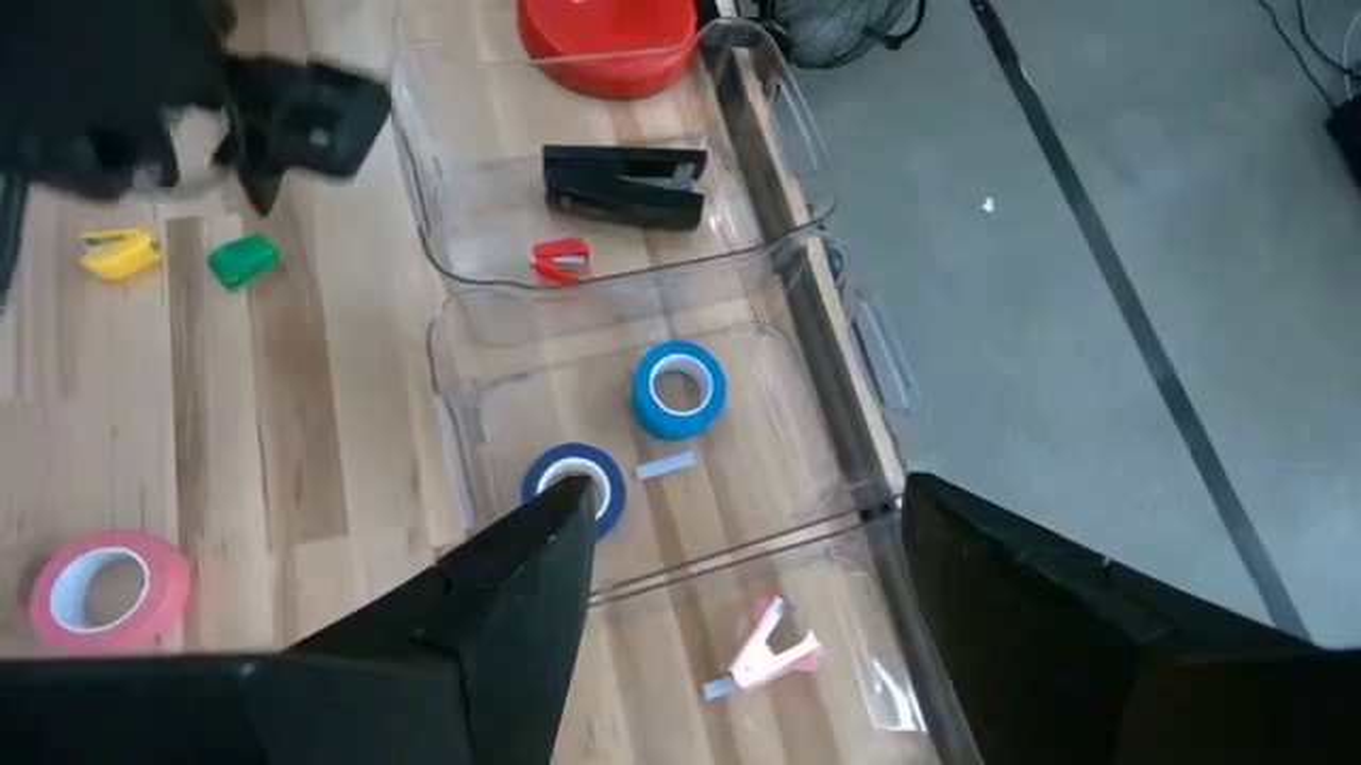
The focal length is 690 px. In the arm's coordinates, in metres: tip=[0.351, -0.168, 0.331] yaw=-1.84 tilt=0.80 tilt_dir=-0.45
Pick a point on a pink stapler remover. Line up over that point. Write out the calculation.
Pink stapler remover: pixel (758, 666)
Where the gripper would land: (611, 639)
Error right in the image ≈ 0.089 m
Error up in the image ≈ -0.015 m
Image right, in the arm's axes = (cos(yaw), sin(yaw)) = (cos(-1.84), sin(-1.84)) = (-0.266, -0.964)
Image up, in the arm's axes = (-sin(yaw), cos(yaw)) = (0.964, -0.266)
Move = error right × image right + error up × image up = 0.089 × (-0.266, -0.964) + (-0.015) × (0.964, -0.266) = (-0.038, -0.082) m
New position = tip + move = (0.351, -0.168) + (-0.038, -0.082) = (0.313, -0.250) m
Distance to move = √((-0.038)² + (-0.082)²) = 0.090 m
Lined up before moving (within 0.02 m)? 0.090 ≥ 0.02, so no
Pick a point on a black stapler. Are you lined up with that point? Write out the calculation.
Black stapler: pixel (622, 183)
Where the gripper would land: (611, 639)
Error right in the image ≈ -0.011 m
Error up in the image ≈ 0.305 m
Image right, in the arm's axes = (cos(yaw), sin(yaw)) = (cos(-1.84), sin(-1.84)) = (-0.266, -0.964)
Image up, in the arm's axes = (-sin(yaw), cos(yaw)) = (0.964, -0.266)
Move = error right × image right + error up × image up = -0.011 × (-0.266, -0.964) + 0.305 × (0.964, -0.266) = (0.297, -0.071) m
New position = tip + move = (0.351, -0.168) + (0.297, -0.071) = (0.648, -0.239) m
Distance to move = √(0.297² + (-0.071)²) = 0.305 m
Lined up (within 0.02 m)? 0.305 ≥ 0.02, so no
